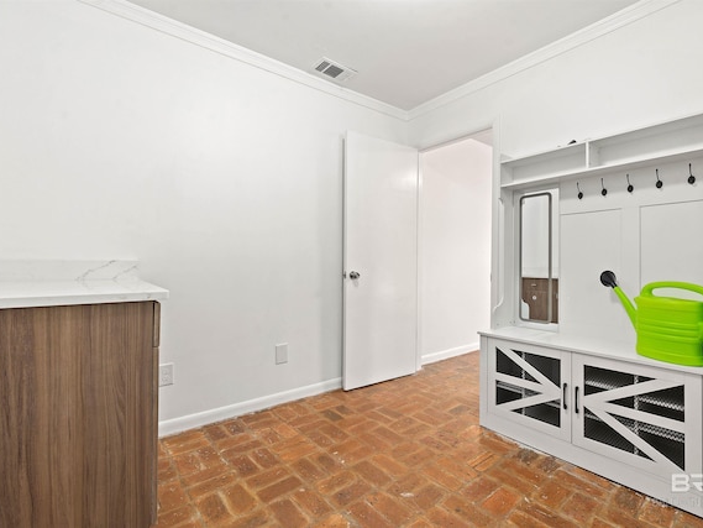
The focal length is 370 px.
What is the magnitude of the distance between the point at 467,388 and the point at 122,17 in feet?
11.0

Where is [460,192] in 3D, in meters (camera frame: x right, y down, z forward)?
(1.22, -0.81, 4.09)

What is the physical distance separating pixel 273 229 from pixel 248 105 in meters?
0.85

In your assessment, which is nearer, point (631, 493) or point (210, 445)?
point (631, 493)

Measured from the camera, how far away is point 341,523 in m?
1.46

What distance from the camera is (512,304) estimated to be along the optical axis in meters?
2.55

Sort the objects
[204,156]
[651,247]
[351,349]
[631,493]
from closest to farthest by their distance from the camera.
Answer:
[631,493] → [651,247] → [204,156] → [351,349]

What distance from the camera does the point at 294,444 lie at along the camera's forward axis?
2.08 meters

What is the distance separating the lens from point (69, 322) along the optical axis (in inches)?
47.9

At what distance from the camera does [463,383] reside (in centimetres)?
308

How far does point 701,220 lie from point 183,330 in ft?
9.33

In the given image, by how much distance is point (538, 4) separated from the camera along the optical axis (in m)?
1.96

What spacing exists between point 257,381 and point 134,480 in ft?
4.07

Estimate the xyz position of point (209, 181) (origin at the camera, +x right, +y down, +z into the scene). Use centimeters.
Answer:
(-90, -53, 235)

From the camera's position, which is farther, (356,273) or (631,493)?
(356,273)

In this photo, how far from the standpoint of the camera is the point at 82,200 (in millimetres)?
1952

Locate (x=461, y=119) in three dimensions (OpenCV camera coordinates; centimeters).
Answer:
(89, -117, 294)

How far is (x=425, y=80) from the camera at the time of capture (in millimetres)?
2825

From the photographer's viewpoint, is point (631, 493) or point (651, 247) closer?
point (631, 493)

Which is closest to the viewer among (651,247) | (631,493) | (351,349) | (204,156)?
(631,493)

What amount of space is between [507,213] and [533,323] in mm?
770

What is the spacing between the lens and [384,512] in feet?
4.98

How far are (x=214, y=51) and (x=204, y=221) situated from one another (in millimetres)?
1092
